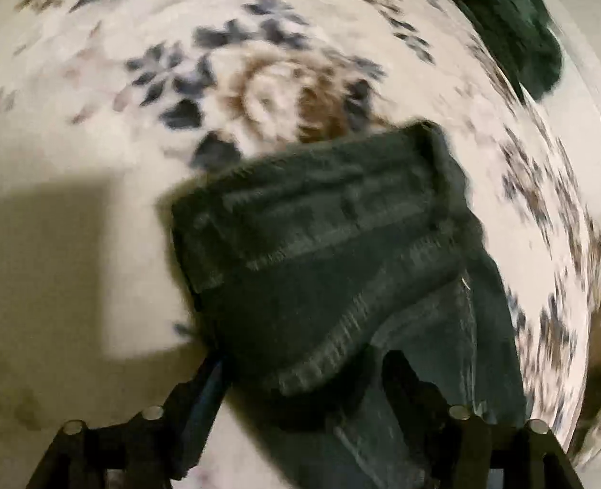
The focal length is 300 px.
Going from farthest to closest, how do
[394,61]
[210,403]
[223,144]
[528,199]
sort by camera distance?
[528,199], [394,61], [223,144], [210,403]

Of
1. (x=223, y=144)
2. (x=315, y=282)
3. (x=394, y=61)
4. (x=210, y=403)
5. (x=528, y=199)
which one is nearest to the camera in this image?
(x=210, y=403)

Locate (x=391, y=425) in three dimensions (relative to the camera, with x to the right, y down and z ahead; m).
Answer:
(0.045, 0.088, 0.119)

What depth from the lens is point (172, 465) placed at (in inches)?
2.15

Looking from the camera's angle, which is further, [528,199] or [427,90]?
[528,199]

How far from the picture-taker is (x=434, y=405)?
0.232ft

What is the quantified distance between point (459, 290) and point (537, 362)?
266 millimetres

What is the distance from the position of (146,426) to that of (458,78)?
0.439m

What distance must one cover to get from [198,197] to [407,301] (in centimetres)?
10.5

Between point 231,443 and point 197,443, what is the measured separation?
5.6cm

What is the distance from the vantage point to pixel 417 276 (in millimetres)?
133

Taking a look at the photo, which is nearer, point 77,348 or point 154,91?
point 77,348

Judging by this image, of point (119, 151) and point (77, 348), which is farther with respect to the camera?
point (119, 151)

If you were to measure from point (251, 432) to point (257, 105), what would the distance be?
0.558 feet

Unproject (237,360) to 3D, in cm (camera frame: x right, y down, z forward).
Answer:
(-2.5, 4.5, 10.6)

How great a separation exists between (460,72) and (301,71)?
291mm

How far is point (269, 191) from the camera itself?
11.3 centimetres

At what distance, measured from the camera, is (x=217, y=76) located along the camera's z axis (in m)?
0.142

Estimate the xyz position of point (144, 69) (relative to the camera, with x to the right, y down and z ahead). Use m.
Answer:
(-0.085, -0.099, 0.123)

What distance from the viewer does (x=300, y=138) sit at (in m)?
0.157

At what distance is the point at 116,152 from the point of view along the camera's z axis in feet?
0.365

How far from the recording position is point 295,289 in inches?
4.17

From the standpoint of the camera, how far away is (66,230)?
0.317 ft
